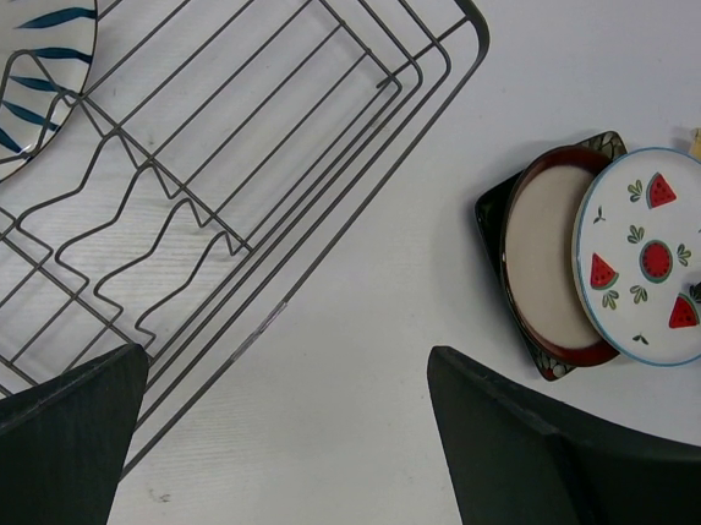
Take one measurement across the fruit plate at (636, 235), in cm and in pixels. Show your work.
True size ~ 19.4 cm
Edges: (636, 152), (636, 359)
Size in the image = 359 - 152 = 207 px
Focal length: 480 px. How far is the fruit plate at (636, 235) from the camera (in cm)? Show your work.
Depth = focal length * true size / size in the image = 480 * 19.4 / 207 = 45.0 cm
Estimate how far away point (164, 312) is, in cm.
36.8
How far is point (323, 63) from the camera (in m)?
0.401
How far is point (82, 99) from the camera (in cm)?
33.4
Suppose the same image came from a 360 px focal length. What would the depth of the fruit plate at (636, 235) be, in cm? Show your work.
Depth = focal length * true size / size in the image = 360 * 19.4 / 207 = 33.7 cm
